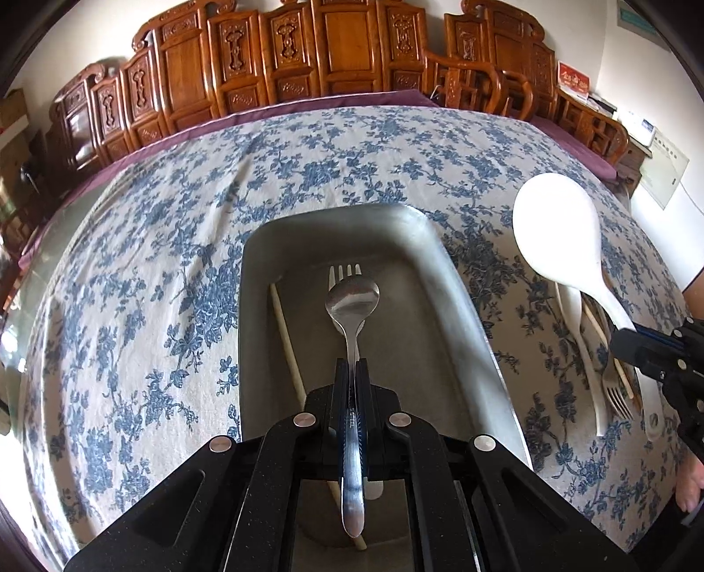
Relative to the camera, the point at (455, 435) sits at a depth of 14 cm.
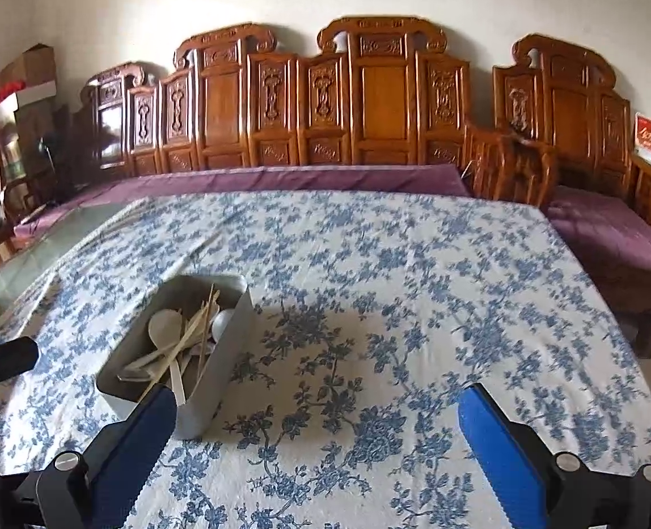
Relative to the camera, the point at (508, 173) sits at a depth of 76 cm.
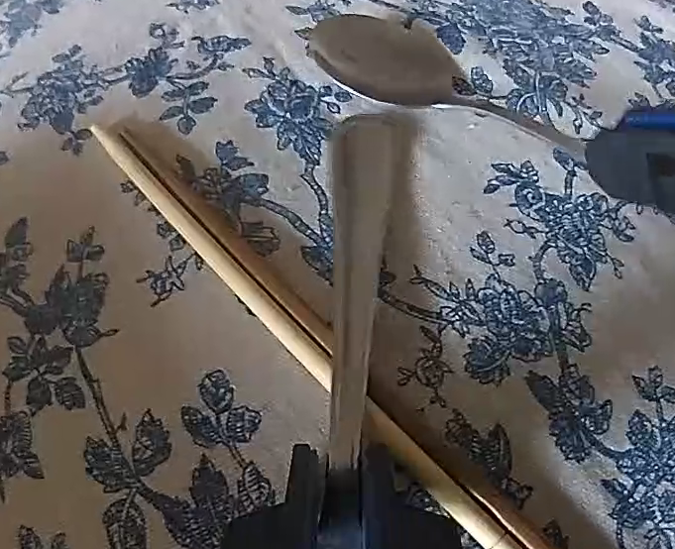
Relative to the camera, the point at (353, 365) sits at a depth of 13 cm.
